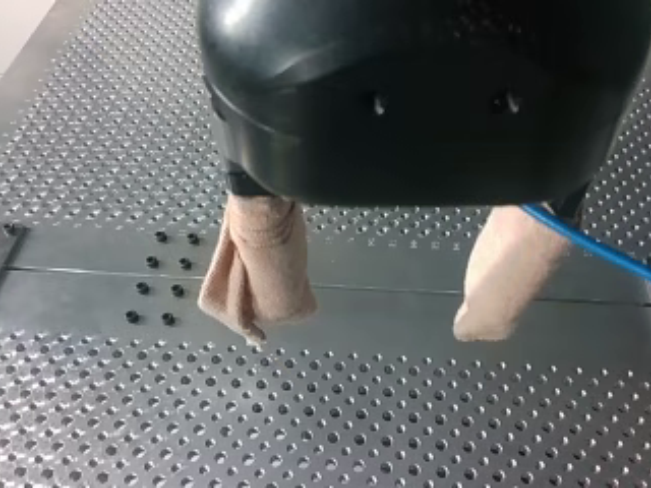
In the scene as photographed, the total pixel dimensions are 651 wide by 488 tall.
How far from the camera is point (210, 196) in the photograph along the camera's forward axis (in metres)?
0.63

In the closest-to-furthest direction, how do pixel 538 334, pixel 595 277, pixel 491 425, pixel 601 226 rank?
pixel 491 425 → pixel 538 334 → pixel 595 277 → pixel 601 226

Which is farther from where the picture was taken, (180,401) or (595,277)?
(595,277)

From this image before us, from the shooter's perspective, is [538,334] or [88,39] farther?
[88,39]

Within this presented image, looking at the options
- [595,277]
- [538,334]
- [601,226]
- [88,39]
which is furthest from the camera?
[88,39]

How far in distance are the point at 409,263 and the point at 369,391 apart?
136 millimetres

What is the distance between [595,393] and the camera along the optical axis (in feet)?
1.56

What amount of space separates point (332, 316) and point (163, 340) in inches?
5.61

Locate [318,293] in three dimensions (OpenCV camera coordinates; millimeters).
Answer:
(-6, 44, 548)

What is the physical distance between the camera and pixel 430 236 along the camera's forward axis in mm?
588

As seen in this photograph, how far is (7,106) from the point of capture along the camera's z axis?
0.73 meters

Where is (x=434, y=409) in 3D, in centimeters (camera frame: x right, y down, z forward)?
(8.4, 12.9, 47.2)

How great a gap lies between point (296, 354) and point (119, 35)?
21.24 inches

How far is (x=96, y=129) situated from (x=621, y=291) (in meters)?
0.57

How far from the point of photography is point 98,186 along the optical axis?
646mm

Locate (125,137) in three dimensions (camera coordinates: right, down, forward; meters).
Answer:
(-0.219, -0.117, 0.695)

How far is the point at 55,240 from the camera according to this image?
23.53 inches

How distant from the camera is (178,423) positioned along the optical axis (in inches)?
18.57

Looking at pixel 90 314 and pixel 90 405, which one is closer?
pixel 90 405

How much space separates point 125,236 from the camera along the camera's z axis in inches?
23.54

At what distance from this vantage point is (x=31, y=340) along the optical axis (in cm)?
52.5

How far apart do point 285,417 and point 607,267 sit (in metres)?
0.32

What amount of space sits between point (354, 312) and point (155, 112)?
35.6cm
